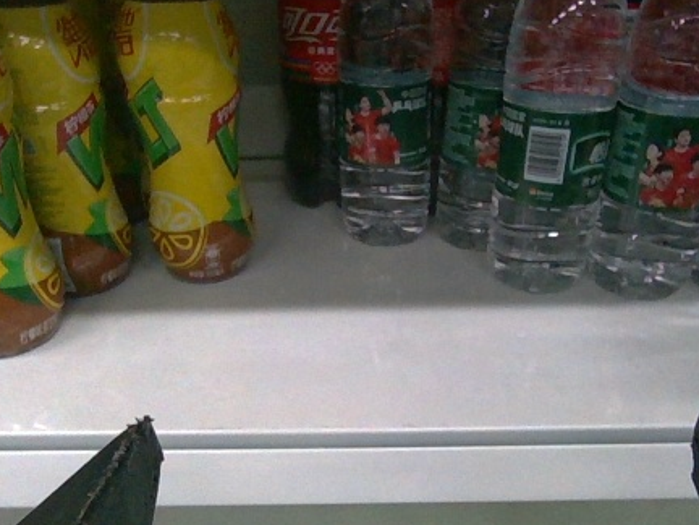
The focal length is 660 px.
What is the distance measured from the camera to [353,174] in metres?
0.455

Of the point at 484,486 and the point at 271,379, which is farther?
the point at 271,379

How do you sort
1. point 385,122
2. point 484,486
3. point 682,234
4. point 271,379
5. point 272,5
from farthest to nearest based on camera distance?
1. point 272,5
2. point 385,122
3. point 682,234
4. point 271,379
5. point 484,486

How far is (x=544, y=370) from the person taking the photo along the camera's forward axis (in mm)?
339

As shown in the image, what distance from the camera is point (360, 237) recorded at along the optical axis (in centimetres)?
47.7

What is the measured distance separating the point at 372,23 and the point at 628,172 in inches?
6.95

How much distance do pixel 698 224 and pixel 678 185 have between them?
34mm

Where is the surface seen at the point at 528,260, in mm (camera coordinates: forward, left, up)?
(399, -111, 1)

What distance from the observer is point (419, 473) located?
0.297 m

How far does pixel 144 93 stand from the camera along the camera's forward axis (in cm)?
36.4

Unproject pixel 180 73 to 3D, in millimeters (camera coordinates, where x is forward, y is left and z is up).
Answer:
(359, 91, 101)

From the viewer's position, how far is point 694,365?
1.109 ft

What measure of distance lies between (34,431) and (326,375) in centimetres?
14.3

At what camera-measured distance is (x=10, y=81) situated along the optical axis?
32.0 centimetres

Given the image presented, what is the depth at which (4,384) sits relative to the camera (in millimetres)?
336

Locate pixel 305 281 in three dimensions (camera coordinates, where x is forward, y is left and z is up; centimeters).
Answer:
(43.0, 2.9, -1.3)

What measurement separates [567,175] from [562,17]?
83 mm

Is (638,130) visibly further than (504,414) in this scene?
Yes

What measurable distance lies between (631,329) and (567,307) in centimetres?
4.0

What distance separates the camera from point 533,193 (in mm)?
378

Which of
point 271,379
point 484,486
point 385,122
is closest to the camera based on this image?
point 484,486

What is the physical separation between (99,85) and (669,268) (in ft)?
1.152
